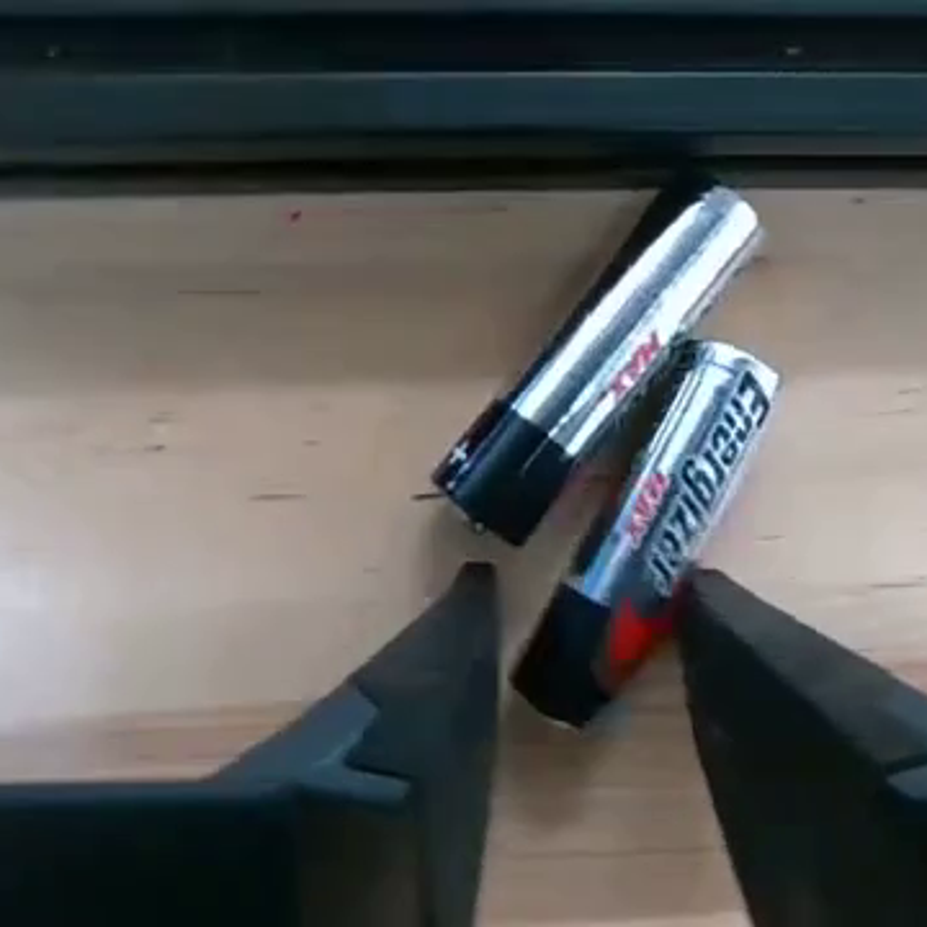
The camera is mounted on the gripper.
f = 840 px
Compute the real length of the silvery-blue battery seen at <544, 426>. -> Looks like 4.6 cm.
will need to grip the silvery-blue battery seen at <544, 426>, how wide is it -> 1.1 cm or so.
